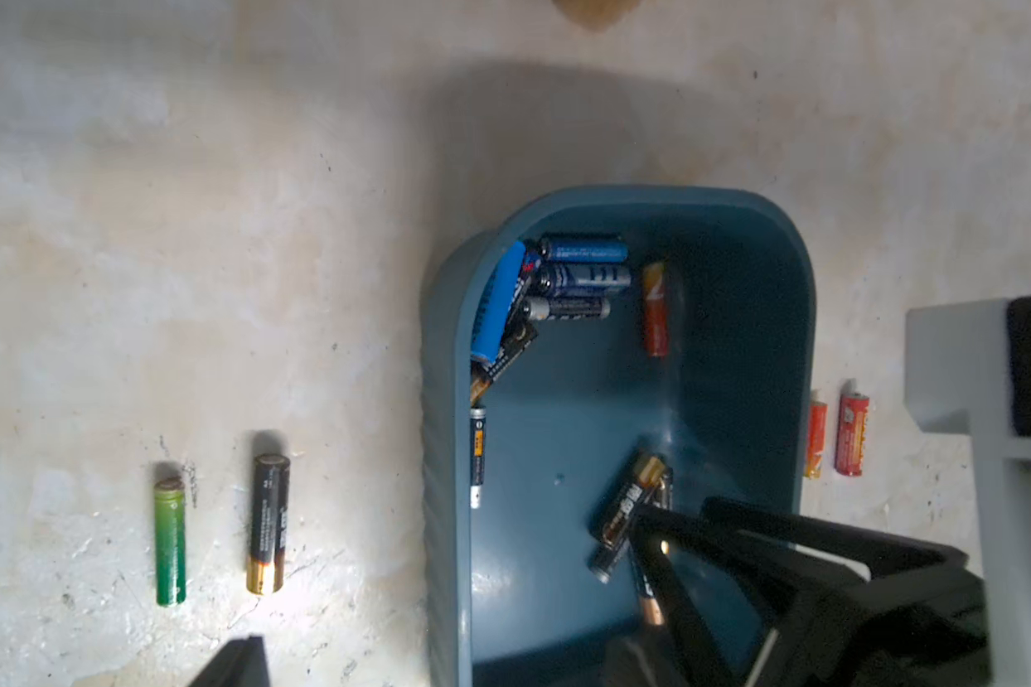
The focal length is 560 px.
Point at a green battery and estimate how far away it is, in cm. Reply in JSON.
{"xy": [170, 491], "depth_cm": 19.9}
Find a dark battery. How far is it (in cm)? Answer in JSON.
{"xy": [269, 470], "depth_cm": 20.8}
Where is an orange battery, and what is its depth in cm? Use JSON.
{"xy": [855, 404], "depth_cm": 34.0}
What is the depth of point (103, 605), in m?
0.204
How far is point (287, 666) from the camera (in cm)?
23.4
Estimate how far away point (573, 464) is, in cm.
27.1
